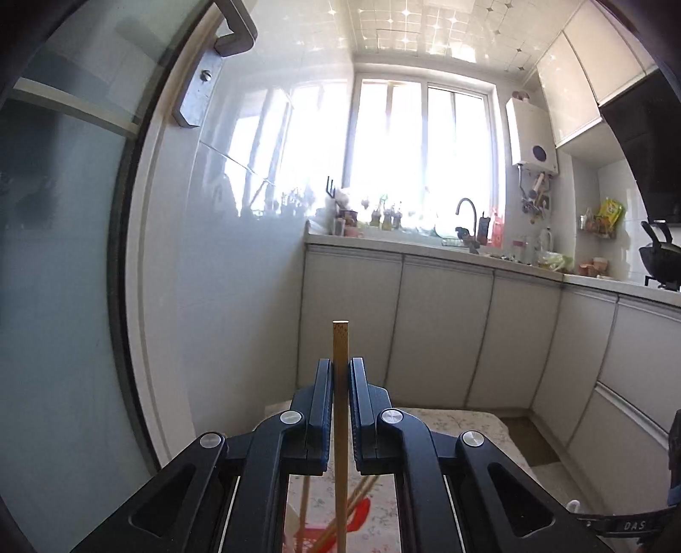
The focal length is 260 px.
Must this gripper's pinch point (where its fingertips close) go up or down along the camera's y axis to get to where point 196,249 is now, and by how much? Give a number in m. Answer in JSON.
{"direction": "up", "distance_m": 0.125}

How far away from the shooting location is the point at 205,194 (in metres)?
0.414

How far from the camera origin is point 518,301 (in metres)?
0.973

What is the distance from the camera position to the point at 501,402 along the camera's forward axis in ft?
3.435

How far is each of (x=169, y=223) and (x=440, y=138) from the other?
1.926m

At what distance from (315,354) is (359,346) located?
0.672 ft

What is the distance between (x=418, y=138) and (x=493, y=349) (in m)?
1.479

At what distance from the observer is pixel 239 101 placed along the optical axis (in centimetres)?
42.3

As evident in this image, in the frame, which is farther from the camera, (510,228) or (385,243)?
(510,228)

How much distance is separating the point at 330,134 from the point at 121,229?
1323 mm

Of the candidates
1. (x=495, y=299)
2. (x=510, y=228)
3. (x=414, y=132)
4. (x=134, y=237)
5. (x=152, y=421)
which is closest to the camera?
(x=134, y=237)

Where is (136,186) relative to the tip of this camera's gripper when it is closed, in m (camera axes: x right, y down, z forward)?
(-0.172, -0.129, 0.024)

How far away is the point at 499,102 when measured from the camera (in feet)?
4.158

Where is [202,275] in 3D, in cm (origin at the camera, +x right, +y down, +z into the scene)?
(-26.9, -4.5, 45.5)

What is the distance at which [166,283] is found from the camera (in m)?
0.219

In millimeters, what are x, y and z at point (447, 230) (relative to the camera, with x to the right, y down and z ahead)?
(600, -388, 1378)

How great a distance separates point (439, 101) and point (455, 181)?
71.0cm

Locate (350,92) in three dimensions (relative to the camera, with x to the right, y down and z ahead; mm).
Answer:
(65, -1538, 1516)

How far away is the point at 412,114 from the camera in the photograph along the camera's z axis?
5.059 feet

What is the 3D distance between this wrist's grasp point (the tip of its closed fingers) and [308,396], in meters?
0.034

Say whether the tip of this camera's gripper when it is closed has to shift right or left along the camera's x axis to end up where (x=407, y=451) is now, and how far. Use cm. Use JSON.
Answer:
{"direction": "right", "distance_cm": 1.9}

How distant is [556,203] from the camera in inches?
48.61

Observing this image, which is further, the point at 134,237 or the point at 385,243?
the point at 385,243

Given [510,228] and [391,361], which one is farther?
[510,228]

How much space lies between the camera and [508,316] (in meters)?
0.990

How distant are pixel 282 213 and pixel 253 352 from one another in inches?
17.38

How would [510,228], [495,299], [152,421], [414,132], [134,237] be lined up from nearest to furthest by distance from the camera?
[134,237]
[152,421]
[495,299]
[510,228]
[414,132]
